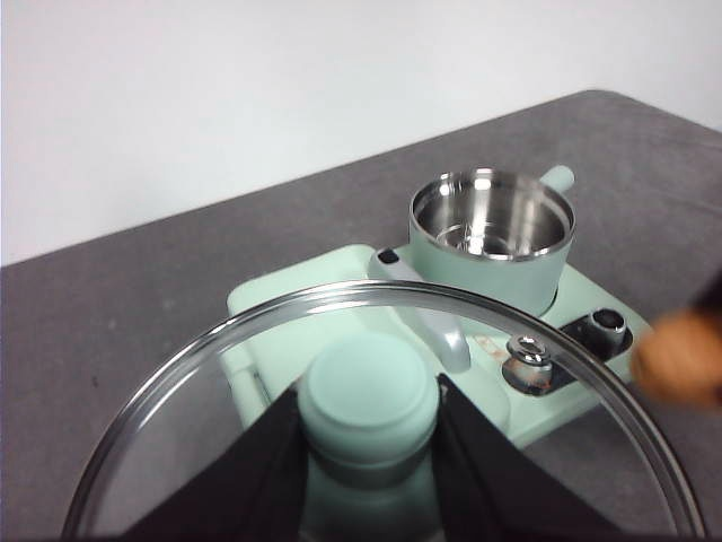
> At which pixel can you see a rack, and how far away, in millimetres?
I don't see a rack.
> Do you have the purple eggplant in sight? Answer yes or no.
no
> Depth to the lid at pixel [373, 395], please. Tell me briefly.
The lid at pixel [373, 395] is at a depth of 100 mm.
